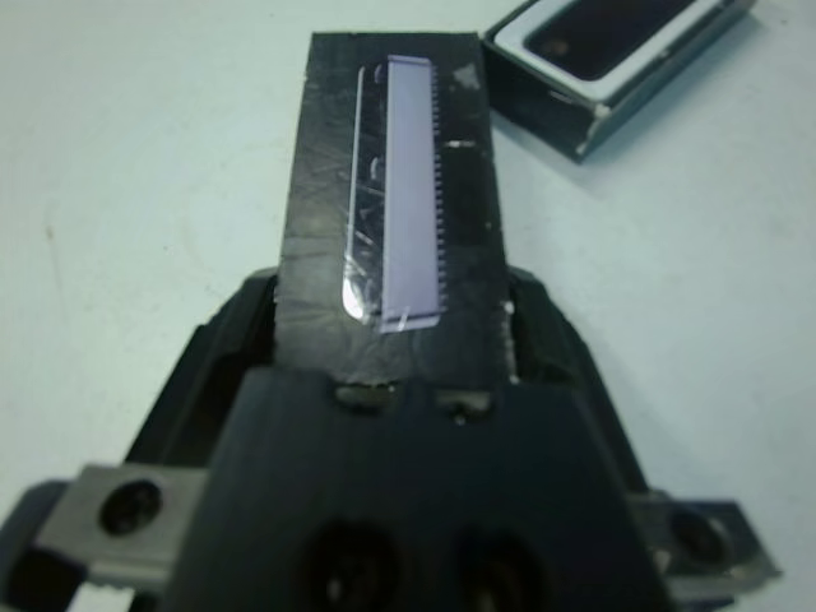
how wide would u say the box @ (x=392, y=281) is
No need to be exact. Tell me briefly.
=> 54mm
